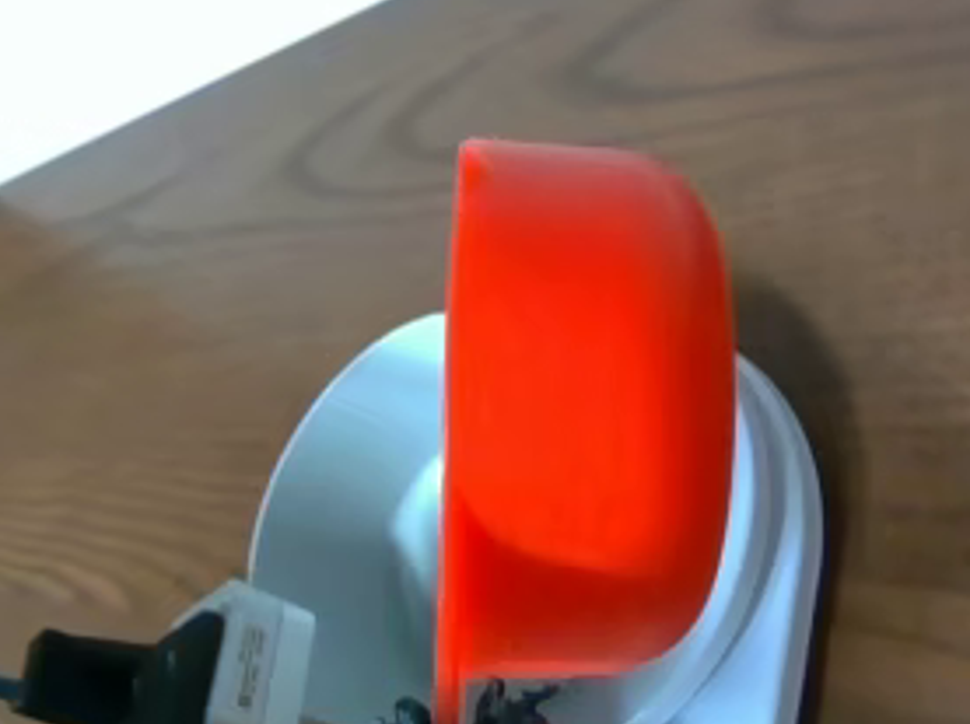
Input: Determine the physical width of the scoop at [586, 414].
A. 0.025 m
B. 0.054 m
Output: A
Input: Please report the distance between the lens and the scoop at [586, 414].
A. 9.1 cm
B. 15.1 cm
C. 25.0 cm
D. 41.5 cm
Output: A
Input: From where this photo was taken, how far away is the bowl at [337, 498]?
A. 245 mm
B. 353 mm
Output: B
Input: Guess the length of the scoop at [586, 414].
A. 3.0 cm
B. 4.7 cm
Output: B
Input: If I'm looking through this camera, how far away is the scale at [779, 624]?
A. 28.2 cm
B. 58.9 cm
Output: A
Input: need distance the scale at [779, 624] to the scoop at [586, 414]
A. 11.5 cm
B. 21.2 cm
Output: B
